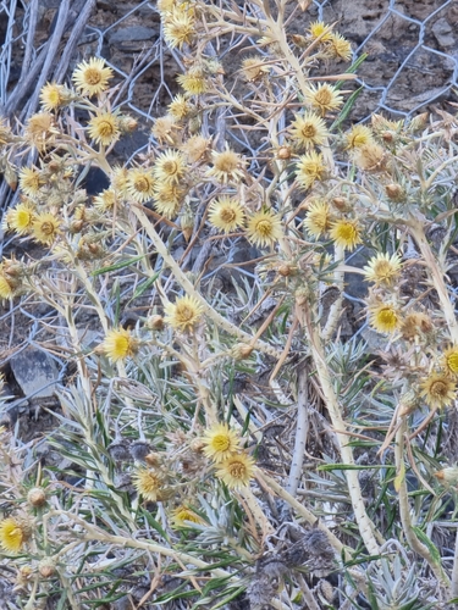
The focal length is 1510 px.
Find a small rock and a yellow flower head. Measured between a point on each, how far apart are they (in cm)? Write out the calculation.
Small rock: pixel (34, 372), depth: about 191.0 cm
Yellow flower head: pixel (92, 77), depth: about 125.8 cm
Difference across the image: about 30.5 cm
Depth difference = 191.0 - 125.8 = 65.2 cm
Straight-line distance = sqrt(difference across the image^2 + depth difference^2) = sqrt(30.5^2 + 65.2^2) = 72.0 cm
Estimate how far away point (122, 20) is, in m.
2.025
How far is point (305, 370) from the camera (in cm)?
123.5
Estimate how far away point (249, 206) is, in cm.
117.3
